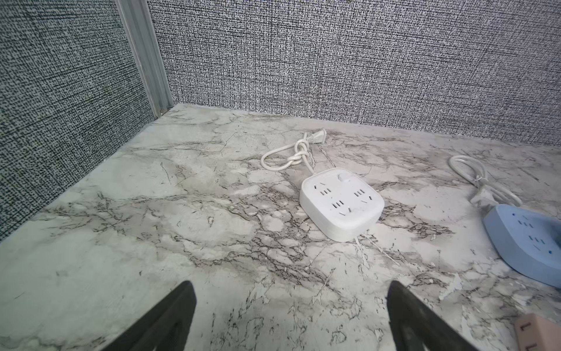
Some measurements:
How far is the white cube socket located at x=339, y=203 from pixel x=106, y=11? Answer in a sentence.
They're about 55.5 cm apart.

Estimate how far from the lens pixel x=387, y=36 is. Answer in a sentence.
That's 45.1 cm.

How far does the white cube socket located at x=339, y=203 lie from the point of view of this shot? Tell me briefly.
25.9 cm from the camera.

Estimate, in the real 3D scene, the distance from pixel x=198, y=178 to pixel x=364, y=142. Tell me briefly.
Somewhere around 35.6 cm.

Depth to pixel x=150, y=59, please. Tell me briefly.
Depth: 47.4 cm.

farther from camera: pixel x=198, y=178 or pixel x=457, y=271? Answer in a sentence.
Pixel x=198, y=178 is the more distant one.

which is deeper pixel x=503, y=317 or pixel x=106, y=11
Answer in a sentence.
Pixel x=106, y=11, it's more distant.

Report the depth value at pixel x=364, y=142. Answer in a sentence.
I'd estimate 45.3 cm.

